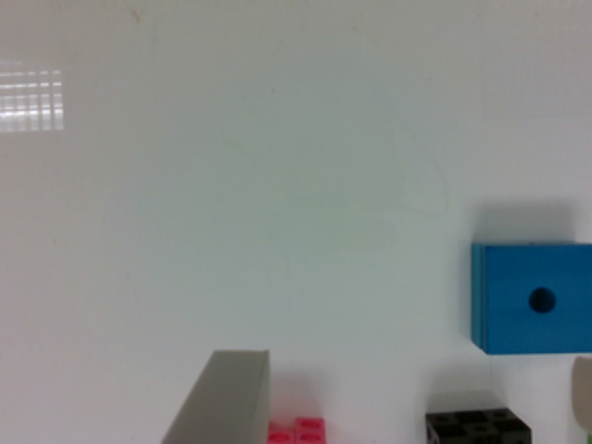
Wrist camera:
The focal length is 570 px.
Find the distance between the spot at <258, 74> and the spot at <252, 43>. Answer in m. 0.021 meters
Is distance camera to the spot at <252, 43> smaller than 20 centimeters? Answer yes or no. no
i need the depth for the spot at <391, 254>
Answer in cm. 38.2 centimeters
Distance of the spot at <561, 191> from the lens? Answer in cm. 38.2 centimeters
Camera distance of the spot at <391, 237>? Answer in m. 0.382 meters
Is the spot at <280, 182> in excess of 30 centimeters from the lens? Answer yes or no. yes
